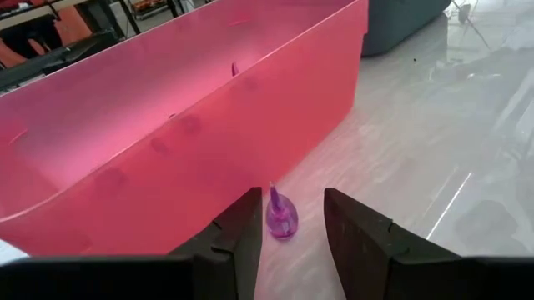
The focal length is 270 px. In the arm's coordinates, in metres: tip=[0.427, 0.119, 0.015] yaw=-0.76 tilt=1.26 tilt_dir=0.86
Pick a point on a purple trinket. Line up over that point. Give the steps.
Purple trinket: pixel (280, 218)
Spot straight below the gripper: (299, 224)
Offset right in the picture ≈ -0.008 m
Offset up in the picture ≈ 0.004 m
Picture right, in the arm's axes = (cos(yaw), sin(yaw)) = (cos(-0.76), sin(-0.76)) = (0.725, -0.689)
Picture up, in the arm's axes = (-sin(yaw), cos(yaw)) = (0.689, 0.725)
Move = offset right × picture right + offset up × picture up = -0.008 × (0.725, -0.689) + 0.004 × (0.689, 0.725) = (-0.003, 0.008) m
Goal = tip + move = (0.427, 0.119) + (-0.003, 0.008) = (0.424, 0.127) m
Length of the move = √((-0.003)² + 0.008²) = 0.009 m
Lined up before the move (within 0.02 m)? 0.009 < 0.02, so yes
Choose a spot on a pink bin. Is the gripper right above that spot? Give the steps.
Pink bin: pixel (192, 125)
Spot straight below the gripper: (299, 224)
Offset right in the picture ≈ -0.027 m
Offset up in the picture ≈ -0.002 m
Picture right, in the arm's axes = (cos(yaw), sin(yaw)) = (cos(-0.76), sin(-0.76)) = (0.725, -0.689)
Picture up, in the arm's axes = (-sin(yaw), cos(yaw)) = (0.689, 0.725)
Move = offset right × picture right + offset up × picture up = -0.027 × (0.725, -0.689) + (-0.002) × (0.689, 0.725) = (-0.021, 0.017) m
Goal = tip + move = (0.427, 0.119) + (-0.021, 0.017) = (0.406, 0.136) m
Length of the move = √((-0.021)² + 0.017²) = 0.027 m
Lined up (within 0.02 m)? 0.027 ≥ 0.02, so no
